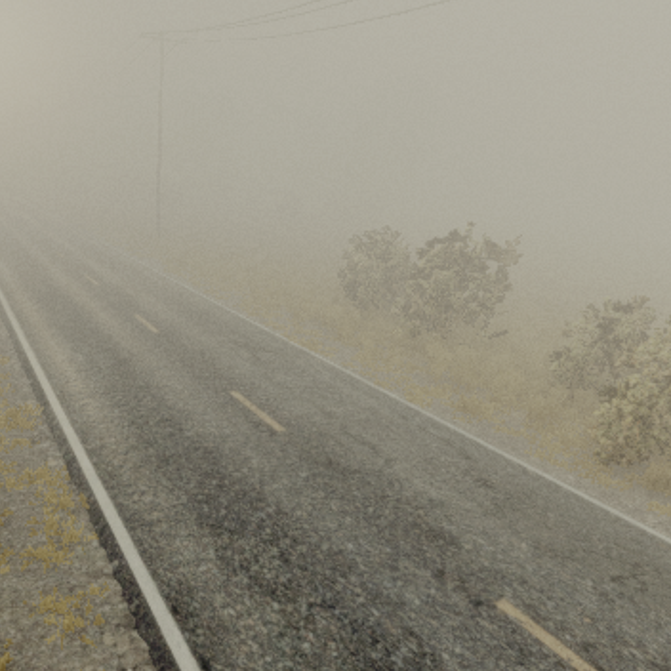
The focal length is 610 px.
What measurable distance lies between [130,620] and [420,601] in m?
3.29

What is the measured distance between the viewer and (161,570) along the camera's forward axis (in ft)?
22.3

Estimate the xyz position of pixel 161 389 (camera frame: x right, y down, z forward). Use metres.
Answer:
(-3.74, 1.16, 12.57)

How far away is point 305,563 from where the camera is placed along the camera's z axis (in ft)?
23.8

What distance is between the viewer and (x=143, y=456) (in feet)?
31.4

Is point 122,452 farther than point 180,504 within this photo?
Yes

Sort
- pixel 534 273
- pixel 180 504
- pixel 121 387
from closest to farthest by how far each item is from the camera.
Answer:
pixel 180 504 → pixel 121 387 → pixel 534 273

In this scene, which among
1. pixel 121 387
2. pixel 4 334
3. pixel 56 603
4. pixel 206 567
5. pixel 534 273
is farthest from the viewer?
pixel 534 273

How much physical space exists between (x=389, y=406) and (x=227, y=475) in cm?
505

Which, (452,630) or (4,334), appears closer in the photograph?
(452,630)

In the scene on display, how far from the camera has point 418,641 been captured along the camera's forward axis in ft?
20.3

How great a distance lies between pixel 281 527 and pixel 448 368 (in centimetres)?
1052

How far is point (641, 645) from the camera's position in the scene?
22.1ft

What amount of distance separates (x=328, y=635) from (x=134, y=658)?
2036 mm

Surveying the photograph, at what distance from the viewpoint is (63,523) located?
7593 millimetres

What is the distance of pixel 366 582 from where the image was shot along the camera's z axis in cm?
705

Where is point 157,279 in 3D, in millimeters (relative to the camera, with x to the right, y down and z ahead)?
(-7686, -2354, 25751)

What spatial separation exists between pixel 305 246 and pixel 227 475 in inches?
1317

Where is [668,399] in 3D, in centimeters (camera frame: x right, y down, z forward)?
(567, 123, 1179)

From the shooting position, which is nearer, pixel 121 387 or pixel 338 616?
pixel 338 616
